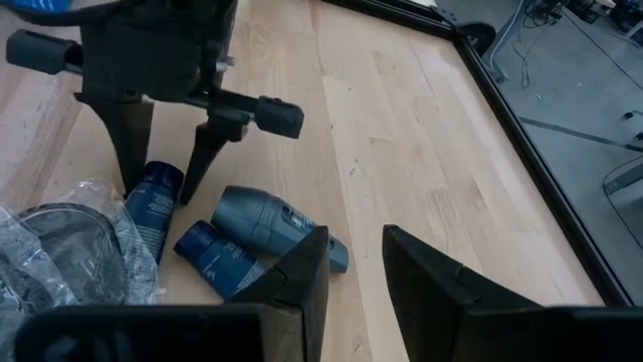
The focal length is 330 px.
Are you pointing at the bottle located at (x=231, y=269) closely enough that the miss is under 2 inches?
No
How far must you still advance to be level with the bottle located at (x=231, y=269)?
9.0 centimetres
